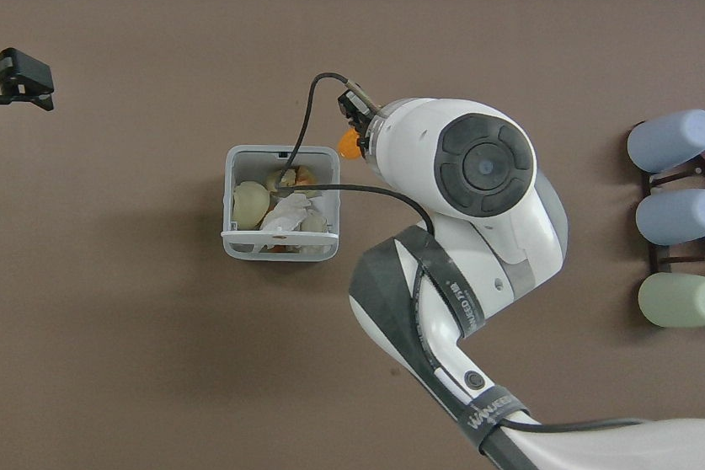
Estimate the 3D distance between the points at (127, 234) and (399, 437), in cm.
50.3
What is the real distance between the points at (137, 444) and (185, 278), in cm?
24.4
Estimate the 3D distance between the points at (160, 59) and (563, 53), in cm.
64.5
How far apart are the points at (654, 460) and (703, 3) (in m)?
0.877
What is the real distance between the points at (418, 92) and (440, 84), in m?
0.040
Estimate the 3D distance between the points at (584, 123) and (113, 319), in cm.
78.1
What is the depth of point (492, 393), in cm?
40.1
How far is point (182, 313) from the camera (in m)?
0.858
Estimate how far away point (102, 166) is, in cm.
88.7
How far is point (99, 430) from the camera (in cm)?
82.8
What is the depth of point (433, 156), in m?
0.404
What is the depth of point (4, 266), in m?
0.855
